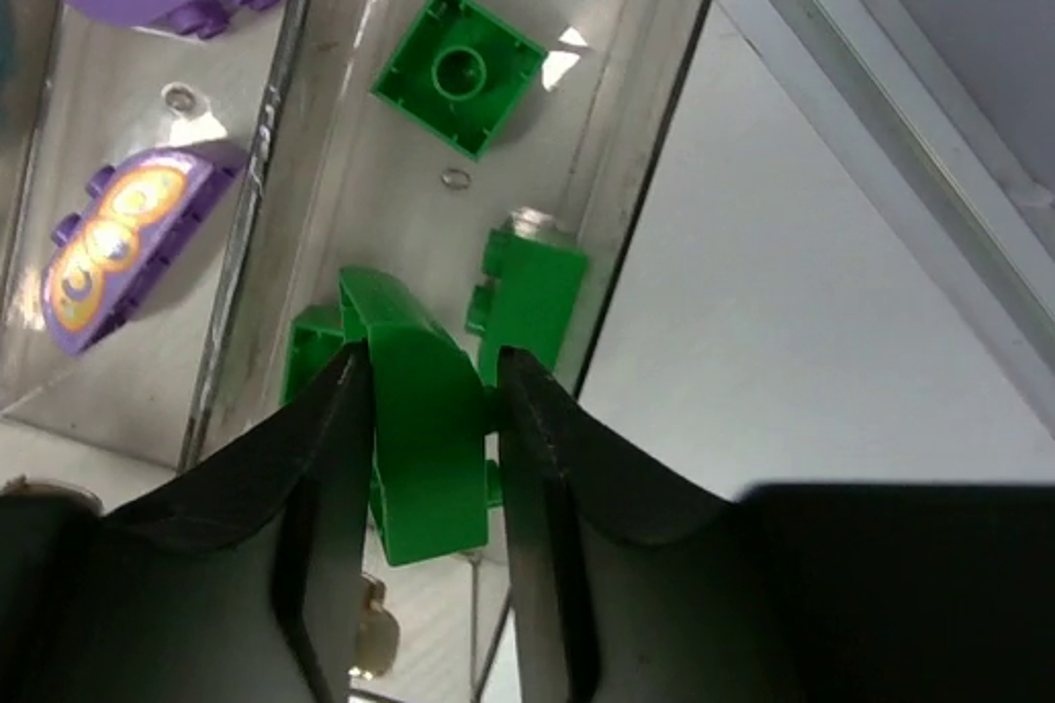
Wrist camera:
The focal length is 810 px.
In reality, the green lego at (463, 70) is 3.2 centimeters wide.
